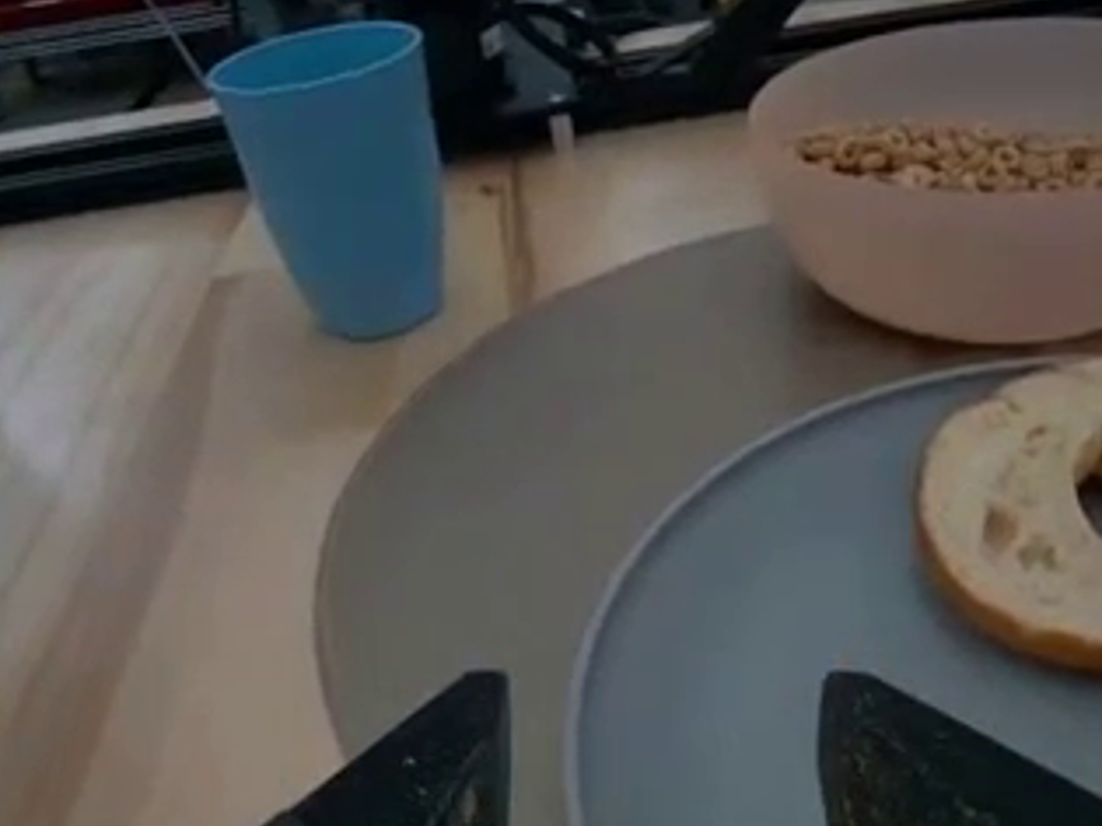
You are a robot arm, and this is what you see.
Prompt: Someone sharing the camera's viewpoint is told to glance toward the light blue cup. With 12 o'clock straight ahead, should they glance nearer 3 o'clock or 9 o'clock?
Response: 9 o'clock

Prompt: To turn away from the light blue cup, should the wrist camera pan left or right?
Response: right

